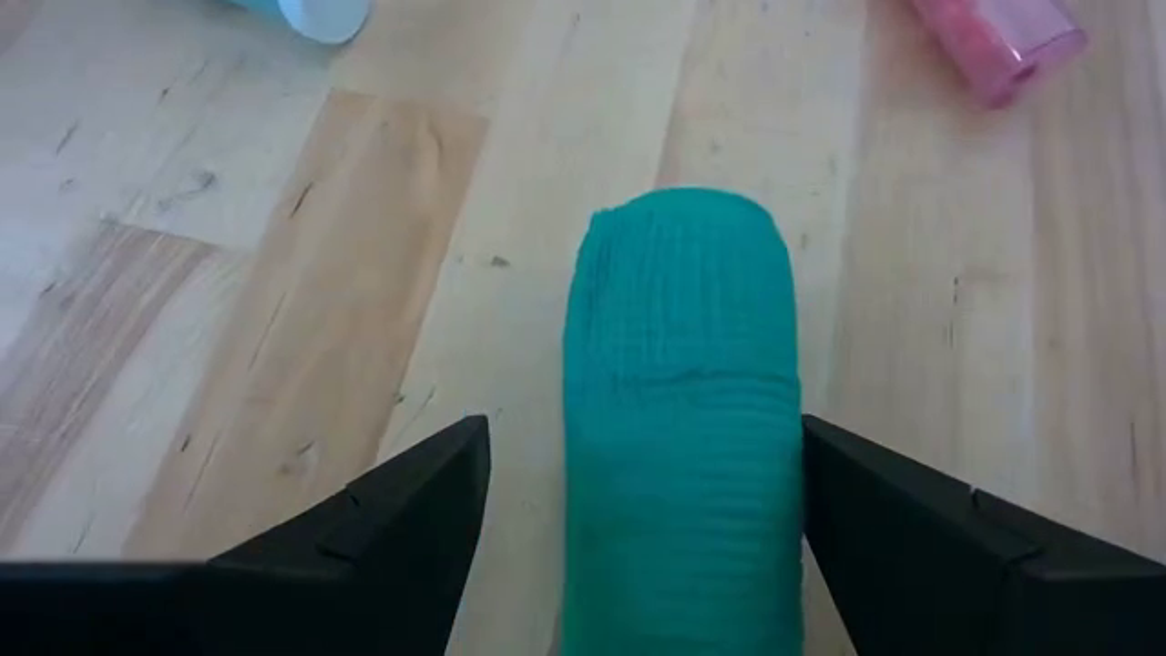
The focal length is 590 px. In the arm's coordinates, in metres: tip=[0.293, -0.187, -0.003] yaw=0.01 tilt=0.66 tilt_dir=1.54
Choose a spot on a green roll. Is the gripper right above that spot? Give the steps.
Green roll: pixel (684, 401)
Spot straight below the gripper: (642, 436)
Offset right in the picture: about 0.005 m
Offset up in the picture: about 0.003 m
Picture right, in the arm's axes = (cos(yaw), sin(yaw)) = (cos(0.01), sin(0.01)) = (1.000, 0.010)
Picture up, in the arm's axes = (-sin(yaw), cos(yaw)) = (-0.010, 1.000)
Move = offset right * picture right + offset up * picture up = 0.005 * (1.000, 0.010) + 0.003 * (-0.010, 1.000) = (0.005, 0.003) m
Target = tip + move = (0.293, -0.187) + (0.005, 0.003) = (0.298, -0.184) m
Length of the move = sqrt(0.005^2 + 0.003^2) = 0.006 m
Lined up (within 0.02 m)? 0.006 < 0.02, so yes
